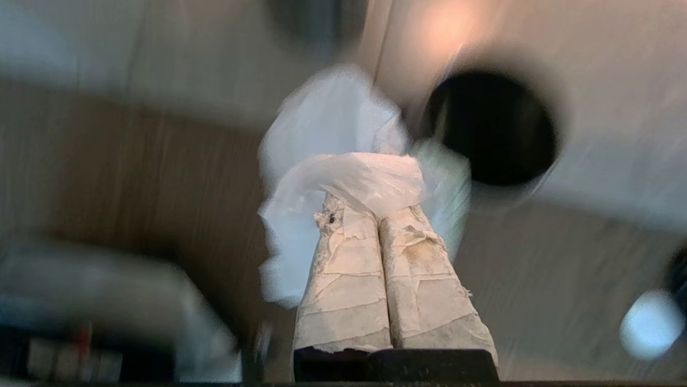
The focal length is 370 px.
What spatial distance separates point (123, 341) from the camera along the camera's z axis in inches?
21.06

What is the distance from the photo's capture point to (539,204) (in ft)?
2.762

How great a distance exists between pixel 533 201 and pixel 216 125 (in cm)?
72.8

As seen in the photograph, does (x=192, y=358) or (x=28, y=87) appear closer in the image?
(x=192, y=358)

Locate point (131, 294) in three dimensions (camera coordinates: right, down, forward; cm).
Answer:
(-31.1, 14.8, 53.6)

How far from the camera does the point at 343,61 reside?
83.3 cm

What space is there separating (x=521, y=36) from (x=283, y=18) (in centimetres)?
55.0

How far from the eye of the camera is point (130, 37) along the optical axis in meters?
0.811

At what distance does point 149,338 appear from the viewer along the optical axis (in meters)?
0.537

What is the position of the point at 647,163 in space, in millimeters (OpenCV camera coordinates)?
(706, -71, 864)

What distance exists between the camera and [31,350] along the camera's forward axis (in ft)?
1.729

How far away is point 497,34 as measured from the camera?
2.824 ft

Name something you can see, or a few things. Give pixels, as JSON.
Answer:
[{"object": "trash bag", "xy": [338, 131]}]

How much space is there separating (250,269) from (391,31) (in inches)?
24.36

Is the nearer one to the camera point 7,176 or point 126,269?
point 126,269

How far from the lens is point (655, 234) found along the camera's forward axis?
2.814 feet

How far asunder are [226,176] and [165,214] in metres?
0.156
